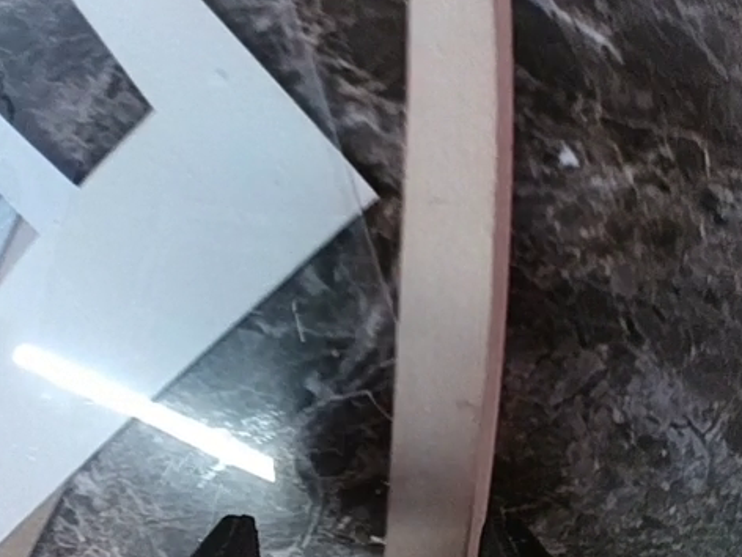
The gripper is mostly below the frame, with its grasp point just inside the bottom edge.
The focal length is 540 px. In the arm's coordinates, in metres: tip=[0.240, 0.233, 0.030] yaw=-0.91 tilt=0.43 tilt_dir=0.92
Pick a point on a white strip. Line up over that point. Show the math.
White strip: at (25, 178)
Spot straight below the gripper: (379, 493)
Error right in the image ≈ -0.091 m
Error up in the image ≈ 0.076 m
Image right, in the arm's axes = (cos(yaw), sin(yaw)) = (cos(-0.91), sin(-0.91)) = (0.614, -0.790)
Image up, in the arm's axes = (-sin(yaw), cos(yaw)) = (0.790, 0.614)
Move = error right × image right + error up × image up = -0.091 × (0.614, -0.790) + 0.076 × (0.790, 0.614) = (0.004, 0.119) m
New position = tip + move = (0.240, 0.233) + (0.004, 0.119) = (0.244, 0.352) m
Distance to move = √(0.004² + 0.119²) = 0.119 m
Already lined up (within 0.02 m)? 0.119 ≥ 0.02, so no
